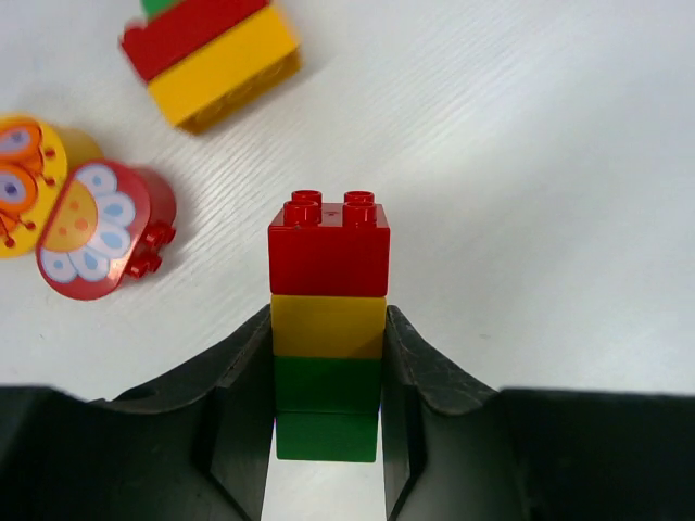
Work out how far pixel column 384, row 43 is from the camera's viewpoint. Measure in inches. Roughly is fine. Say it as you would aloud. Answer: Eight inches.
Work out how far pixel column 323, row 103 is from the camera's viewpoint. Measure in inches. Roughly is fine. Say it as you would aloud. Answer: Eight inches.
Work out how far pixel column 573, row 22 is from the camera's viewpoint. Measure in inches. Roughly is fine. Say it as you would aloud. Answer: Eight inches.
